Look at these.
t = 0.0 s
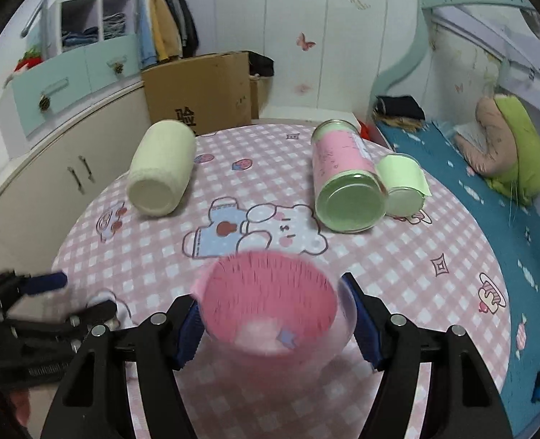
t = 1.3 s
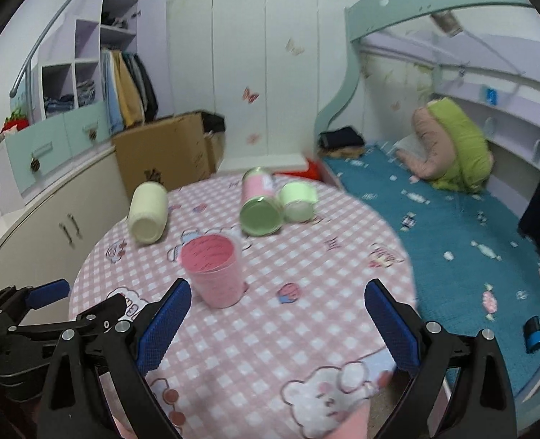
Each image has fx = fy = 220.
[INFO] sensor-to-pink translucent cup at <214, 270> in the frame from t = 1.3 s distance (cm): 20.7
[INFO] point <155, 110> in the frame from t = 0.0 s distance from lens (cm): 88.5
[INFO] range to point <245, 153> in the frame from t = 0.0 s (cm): 32.4
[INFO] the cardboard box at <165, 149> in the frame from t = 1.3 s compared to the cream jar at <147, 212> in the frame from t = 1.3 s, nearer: cream jar
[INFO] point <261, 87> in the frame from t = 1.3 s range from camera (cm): 144.6
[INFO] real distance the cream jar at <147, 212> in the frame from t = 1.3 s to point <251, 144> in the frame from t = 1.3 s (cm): 148.7
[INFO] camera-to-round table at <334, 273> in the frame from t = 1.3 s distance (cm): 27.6
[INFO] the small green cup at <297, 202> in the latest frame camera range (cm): 35.3
